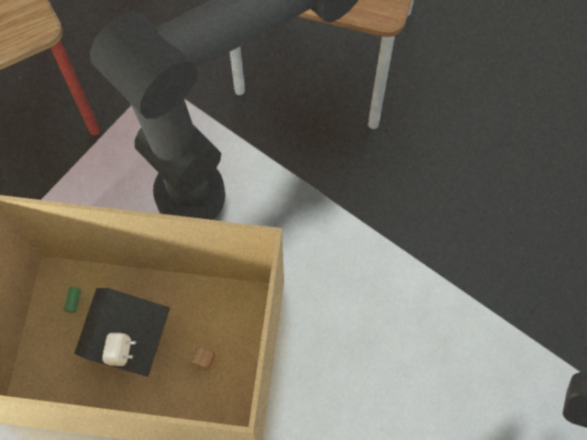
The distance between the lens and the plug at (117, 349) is 1.1 m.
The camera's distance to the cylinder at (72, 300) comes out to 1.3 m.
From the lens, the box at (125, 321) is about 1.2 m away.
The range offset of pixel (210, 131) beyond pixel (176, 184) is 0.2 m.
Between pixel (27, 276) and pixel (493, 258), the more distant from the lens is pixel (493, 258).
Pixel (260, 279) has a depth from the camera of 1.3 m.
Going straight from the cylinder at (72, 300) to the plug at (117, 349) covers 0.2 m.
